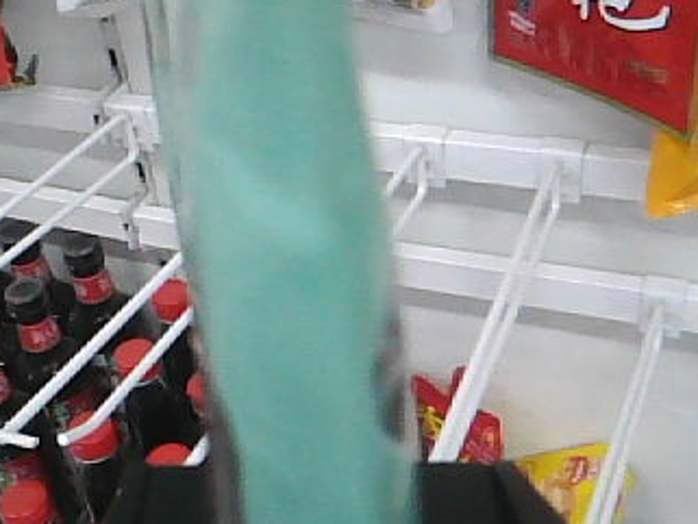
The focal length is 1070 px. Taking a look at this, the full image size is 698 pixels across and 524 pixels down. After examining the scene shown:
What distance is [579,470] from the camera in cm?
79.3

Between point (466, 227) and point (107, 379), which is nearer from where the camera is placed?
point (466, 227)

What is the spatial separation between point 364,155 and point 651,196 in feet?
1.715

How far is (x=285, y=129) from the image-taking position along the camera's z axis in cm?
7.1

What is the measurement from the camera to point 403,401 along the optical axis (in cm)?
8.2

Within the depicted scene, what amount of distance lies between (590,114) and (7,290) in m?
0.444

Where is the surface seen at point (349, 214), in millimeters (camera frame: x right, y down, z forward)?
(0, -3, 72)

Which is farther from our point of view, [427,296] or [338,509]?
[427,296]

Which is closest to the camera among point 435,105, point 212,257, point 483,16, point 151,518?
point 212,257

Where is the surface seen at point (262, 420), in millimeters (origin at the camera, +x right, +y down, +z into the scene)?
(-6, 11, 73)

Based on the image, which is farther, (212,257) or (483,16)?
(483,16)

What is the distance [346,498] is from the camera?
7.7 centimetres

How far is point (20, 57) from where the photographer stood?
756 mm

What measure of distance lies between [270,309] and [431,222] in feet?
2.182

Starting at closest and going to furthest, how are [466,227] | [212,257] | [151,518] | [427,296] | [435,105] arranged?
[212,257]
[151,518]
[435,105]
[466,227]
[427,296]

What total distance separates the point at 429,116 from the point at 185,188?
61.6 centimetres

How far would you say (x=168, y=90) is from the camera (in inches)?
2.87

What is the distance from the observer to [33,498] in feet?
2.133

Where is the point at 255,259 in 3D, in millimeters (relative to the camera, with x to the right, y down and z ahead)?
(-6, 0, 70)

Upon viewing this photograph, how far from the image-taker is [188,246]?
72 millimetres

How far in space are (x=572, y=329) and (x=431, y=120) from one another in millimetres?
183

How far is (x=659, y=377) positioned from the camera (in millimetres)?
746

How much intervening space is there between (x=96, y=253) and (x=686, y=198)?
461 millimetres
